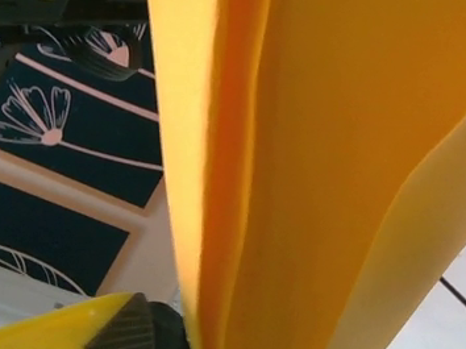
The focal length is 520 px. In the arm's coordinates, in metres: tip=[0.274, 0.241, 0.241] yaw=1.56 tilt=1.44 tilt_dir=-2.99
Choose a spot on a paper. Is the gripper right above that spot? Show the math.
Paper: pixel (412, 69)
Going straight down, the gripper lands: below the image
Offset right in the image ≈ 0.046 m
Offset up in the image ≈ 0.005 m
Image right, in the arm's axes = (cos(yaw), sin(yaw)) = (cos(1.56), sin(1.56)) = (0.011, 1.000)
Image up, in the arm's axes = (-sin(yaw), cos(yaw)) = (-1.000, 0.011)
Move = offset right × image right + offset up × image up = 0.046 × (0.011, 1.000) + 0.005 × (-1.000, 0.011) = (-0.004, 0.046) m
New position = tip + move = (0.274, 0.241) + (-0.004, 0.046) = (0.270, 0.287) m
Length of the move = √((-0.004)² + 0.046²) = 0.046 m
Lined up (within 0.02 m)? 0.046 ≥ 0.02, so no
